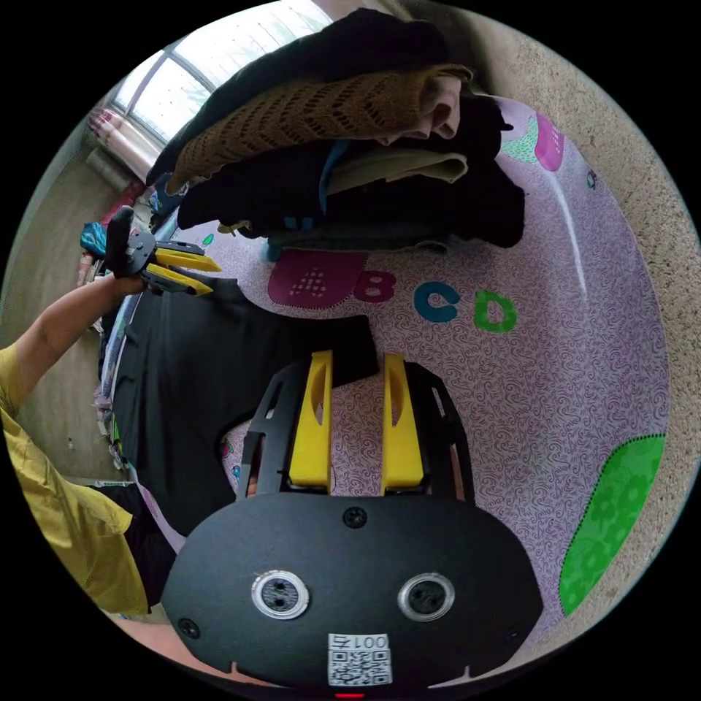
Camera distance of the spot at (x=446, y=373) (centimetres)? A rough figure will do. Around 19 centimetres.
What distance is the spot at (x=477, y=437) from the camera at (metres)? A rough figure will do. Maybe 0.16 metres.
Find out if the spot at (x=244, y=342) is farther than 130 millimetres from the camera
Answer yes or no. yes
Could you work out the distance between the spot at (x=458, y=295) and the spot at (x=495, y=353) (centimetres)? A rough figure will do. roughly 7 centimetres
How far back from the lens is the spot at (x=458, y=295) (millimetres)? That's 199 millimetres.
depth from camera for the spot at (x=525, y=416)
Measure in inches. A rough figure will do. Around 6 inches.
